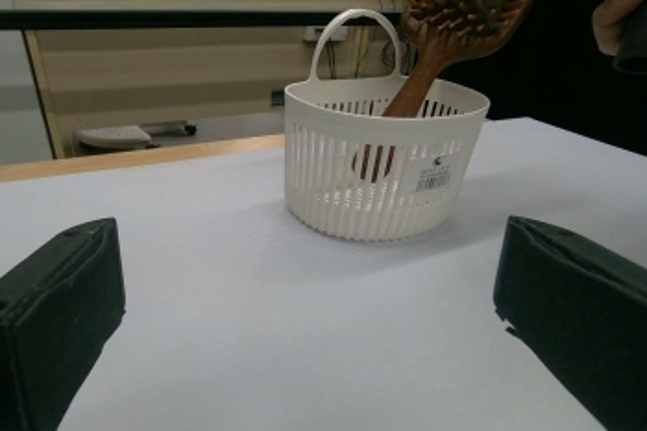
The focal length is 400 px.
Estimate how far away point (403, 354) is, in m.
0.218
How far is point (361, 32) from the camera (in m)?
1.567
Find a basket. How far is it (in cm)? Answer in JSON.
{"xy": [374, 167], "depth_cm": 27.5}
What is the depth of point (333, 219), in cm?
30.5
